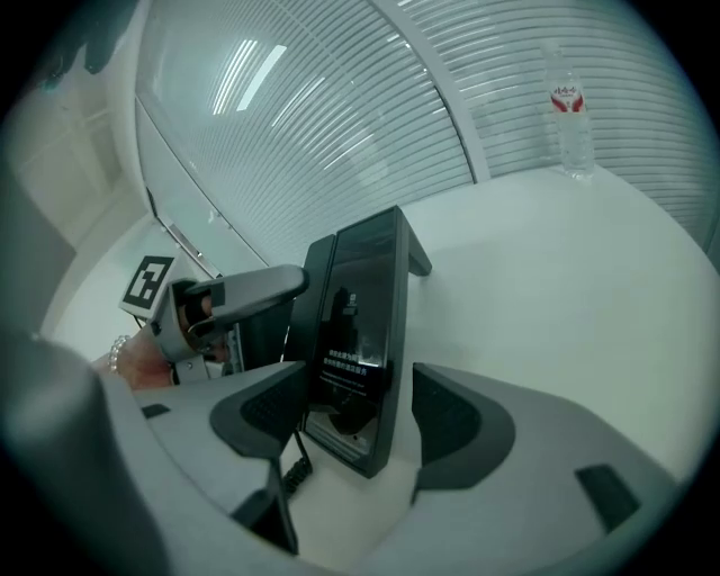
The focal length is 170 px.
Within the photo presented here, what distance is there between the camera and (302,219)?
642 millimetres

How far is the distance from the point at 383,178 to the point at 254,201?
58.5 cm

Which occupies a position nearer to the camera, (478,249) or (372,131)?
(478,249)

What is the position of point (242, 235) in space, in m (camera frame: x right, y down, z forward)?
(-0.704, -0.291, 0.876)

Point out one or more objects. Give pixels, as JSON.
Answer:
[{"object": "water bottle", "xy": [568, 107]}, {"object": "telephone", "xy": [360, 339]}, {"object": "coiled cord", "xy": [295, 474]}, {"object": "table", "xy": [585, 282]}]

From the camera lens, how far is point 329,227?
62.7 centimetres

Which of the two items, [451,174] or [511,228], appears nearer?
[511,228]

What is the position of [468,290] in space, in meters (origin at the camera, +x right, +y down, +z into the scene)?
(0.127, 0.008, 0.180)

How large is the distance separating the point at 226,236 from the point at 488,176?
135.1 centimetres

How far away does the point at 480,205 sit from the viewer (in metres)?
0.256

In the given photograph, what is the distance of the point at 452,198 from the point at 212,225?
1.377 metres

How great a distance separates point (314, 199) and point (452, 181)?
44.3cm

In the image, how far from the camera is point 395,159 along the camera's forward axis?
0.378 m

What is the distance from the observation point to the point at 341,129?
1.173ft

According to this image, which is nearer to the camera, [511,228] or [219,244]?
[511,228]

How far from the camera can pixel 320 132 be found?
0.374m

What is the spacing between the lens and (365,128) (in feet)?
1.118

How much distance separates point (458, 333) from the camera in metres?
0.159
